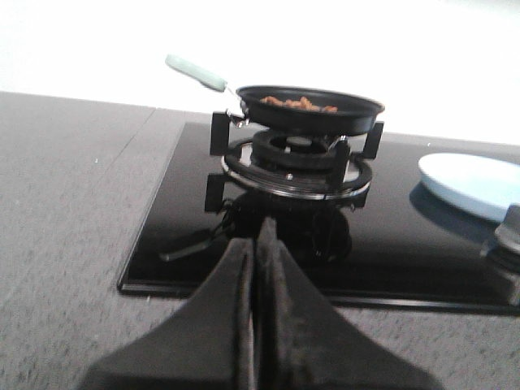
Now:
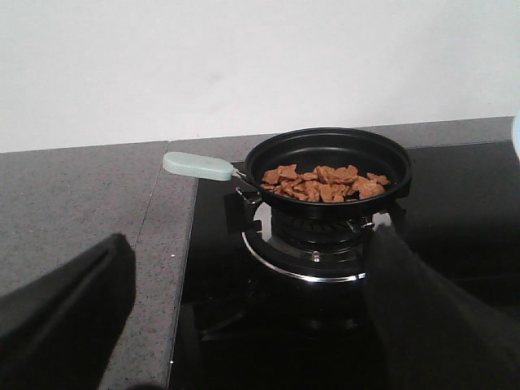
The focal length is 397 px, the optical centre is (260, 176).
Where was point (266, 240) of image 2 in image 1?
[245, 165]
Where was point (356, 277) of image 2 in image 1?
[323, 197]
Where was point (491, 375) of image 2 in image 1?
on the gripper
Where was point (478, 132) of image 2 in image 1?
[438, 143]
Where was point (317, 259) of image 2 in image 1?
[290, 178]
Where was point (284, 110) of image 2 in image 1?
hidden
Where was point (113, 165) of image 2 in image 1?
[100, 112]
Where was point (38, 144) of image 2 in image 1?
[28, 87]
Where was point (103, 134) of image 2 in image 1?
[94, 89]
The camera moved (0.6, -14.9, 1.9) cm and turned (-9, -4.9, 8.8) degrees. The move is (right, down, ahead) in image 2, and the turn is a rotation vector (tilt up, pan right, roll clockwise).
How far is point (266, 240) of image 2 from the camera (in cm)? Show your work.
Same point in image 1: (245, 165)
Lens distortion: small
With the camera's turn undone = (245, 165) rotated by (9, 4.9, -8.8) degrees = (273, 102)
Disparity in y = 102 - 240 = -138 px
Pixels from centre = 102 - 176 = -74 px
Depth = (focal length * move down - pixels from centre * move ahead) / disparity = (397 * (-14.9) - (-74) * 1.9) / (-138) = (-5915.3 - (-140.6)) / (-138) = -5774.7 / (-138) = 41.8 cm
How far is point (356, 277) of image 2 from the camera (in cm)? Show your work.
Same point in image 1: (323, 197)
Lens distortion: small
With the camera's turn undone = (323, 197) rotated by (9, 4.9, -8.8) degrees = (356, 122)
Disparity in y = 122 - 277 = -155 px
Pixels from centre = 122 - 176 = -54 px
Depth = (focal length * move down - pixels from centre * move ahead) / disparity = (397 * (-14.9) - (-54) * 1.9) / (-155) = (-5915.3 - (-102.6)) / (-155) = -5812.7 / (-155) = 37.5 cm
